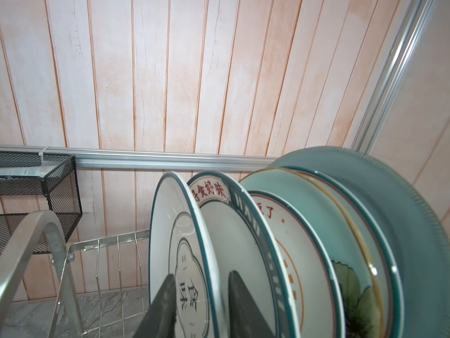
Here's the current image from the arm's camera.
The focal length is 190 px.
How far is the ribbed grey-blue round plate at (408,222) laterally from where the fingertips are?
Right 16.3 centimeters.
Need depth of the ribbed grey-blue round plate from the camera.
14.7 centimeters.
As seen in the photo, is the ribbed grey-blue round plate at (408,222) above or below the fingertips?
Above.
